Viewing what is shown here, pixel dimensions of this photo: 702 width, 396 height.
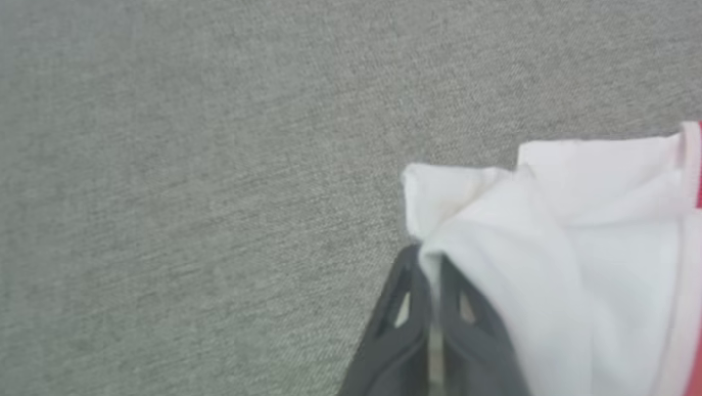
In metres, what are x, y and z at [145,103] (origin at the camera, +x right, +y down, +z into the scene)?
(-0.067, -0.031, 0.187)

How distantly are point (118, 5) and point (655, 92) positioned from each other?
0.682 ft

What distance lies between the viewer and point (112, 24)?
217mm

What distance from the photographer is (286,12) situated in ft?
0.660

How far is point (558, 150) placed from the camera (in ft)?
0.453

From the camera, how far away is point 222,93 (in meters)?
0.182

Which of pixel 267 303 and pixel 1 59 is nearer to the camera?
pixel 267 303

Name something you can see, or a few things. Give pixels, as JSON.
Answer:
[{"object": "bunched white sleeve", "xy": [514, 209]}]

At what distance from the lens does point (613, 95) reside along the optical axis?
151 millimetres

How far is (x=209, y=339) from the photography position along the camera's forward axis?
0.137m

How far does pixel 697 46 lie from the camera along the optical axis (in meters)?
0.155

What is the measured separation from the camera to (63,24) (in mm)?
225

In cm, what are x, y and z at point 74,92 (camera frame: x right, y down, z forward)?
(-9.4, -3.6, 19.7)

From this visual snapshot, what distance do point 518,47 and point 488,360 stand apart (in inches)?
5.18

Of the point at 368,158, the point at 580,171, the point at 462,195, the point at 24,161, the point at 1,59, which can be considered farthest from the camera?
the point at 1,59

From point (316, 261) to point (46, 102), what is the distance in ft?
0.395

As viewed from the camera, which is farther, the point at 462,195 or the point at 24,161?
the point at 24,161
